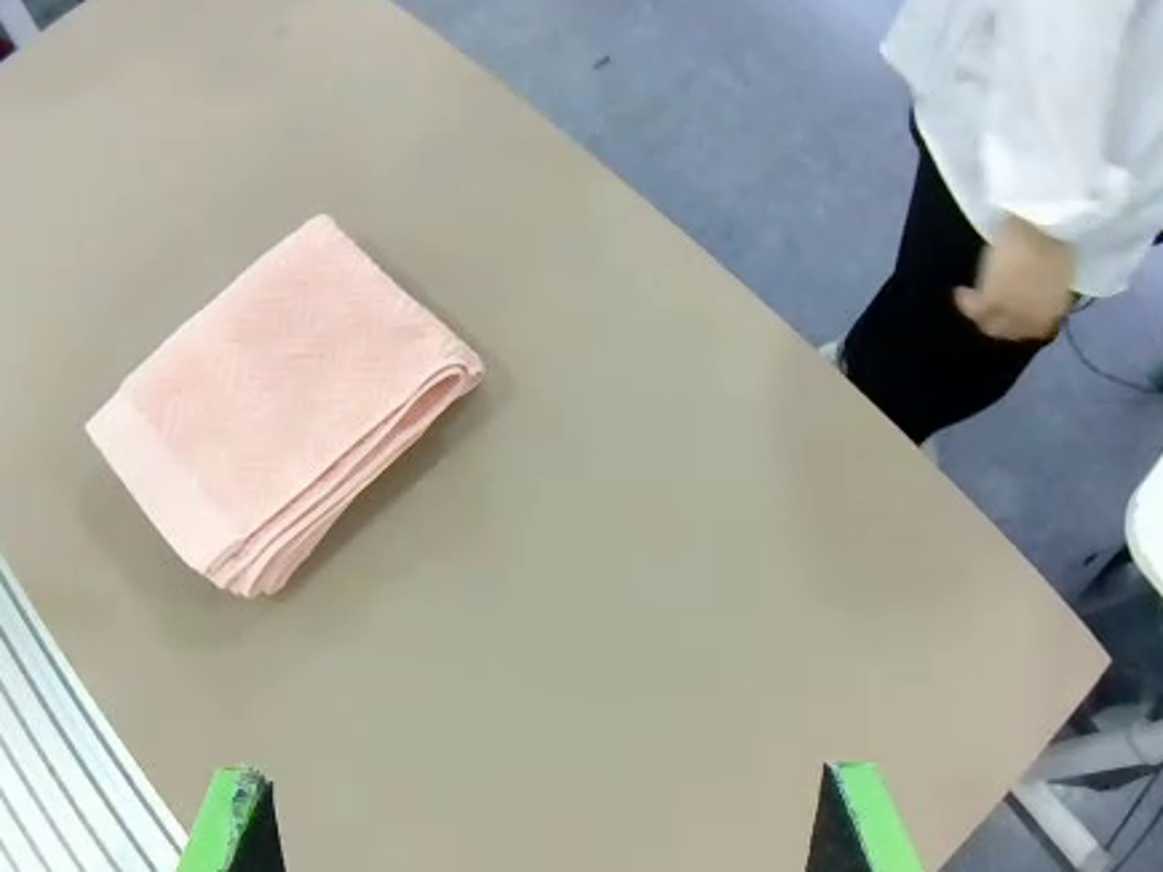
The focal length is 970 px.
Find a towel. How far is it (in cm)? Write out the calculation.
Pixel: (279, 402)
Edges: (159, 529), (394, 284)
Span in the image = √((394 − 159)² + (529 − 284)²) = 339 px
Real span ≈ 24.5 cm
Depth = focal length × real span ÷ span in the image = 970 × 24.5 ÷ 339 = 70.1 cm
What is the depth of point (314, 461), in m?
0.657
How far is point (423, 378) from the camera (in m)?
0.658
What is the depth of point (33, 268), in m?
0.805
